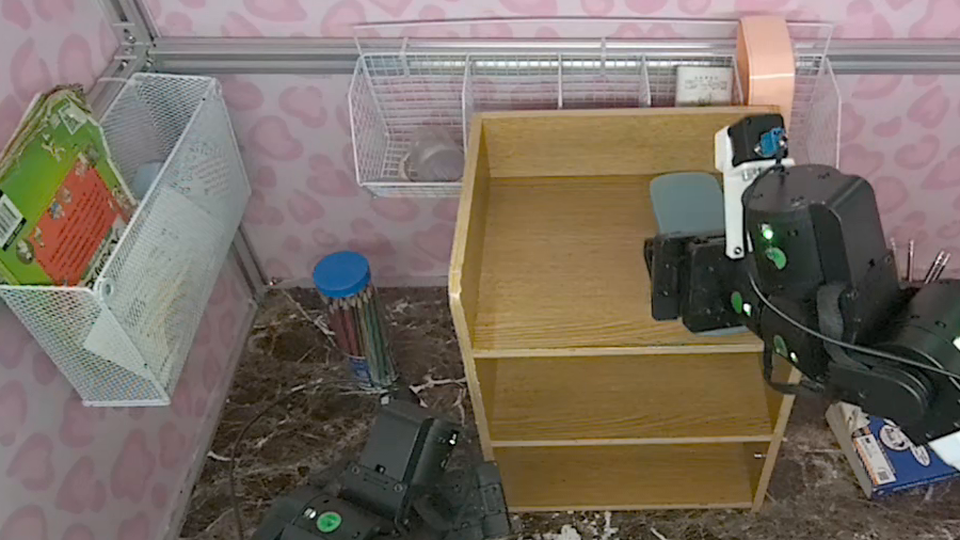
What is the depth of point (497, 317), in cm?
76.0
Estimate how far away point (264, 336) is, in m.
1.183
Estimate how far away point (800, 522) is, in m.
0.972
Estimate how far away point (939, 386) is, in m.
0.415
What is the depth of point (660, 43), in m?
0.979
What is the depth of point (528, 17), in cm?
95.8
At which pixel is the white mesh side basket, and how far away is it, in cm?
(129, 335), 74.0 cm
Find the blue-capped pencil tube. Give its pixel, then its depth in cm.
(342, 279), 97.0 cm
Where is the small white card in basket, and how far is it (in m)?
(692, 83), 0.936 m
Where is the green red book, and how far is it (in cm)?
(53, 206), 73.5 cm
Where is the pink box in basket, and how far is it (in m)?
(766, 49), 0.834 m
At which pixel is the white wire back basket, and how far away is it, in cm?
(412, 90), 98.5 cm
